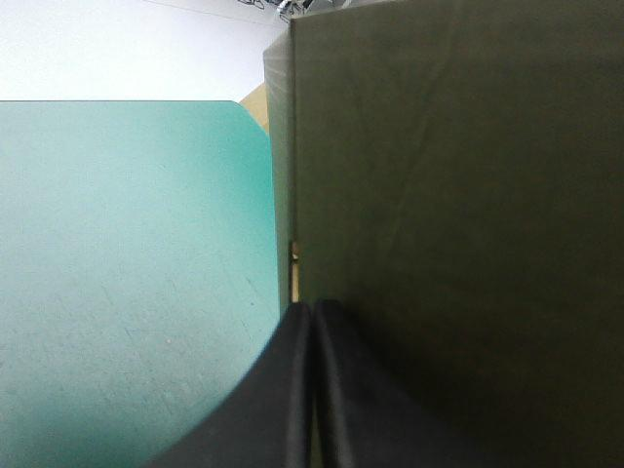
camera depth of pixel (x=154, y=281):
56 centimetres.
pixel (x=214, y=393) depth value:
51 centimetres.
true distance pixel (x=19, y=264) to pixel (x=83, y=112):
26 centimetres.
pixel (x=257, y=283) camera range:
66 centimetres.
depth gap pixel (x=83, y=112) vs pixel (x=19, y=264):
19 centimetres.
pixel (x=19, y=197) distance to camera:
52 centimetres.
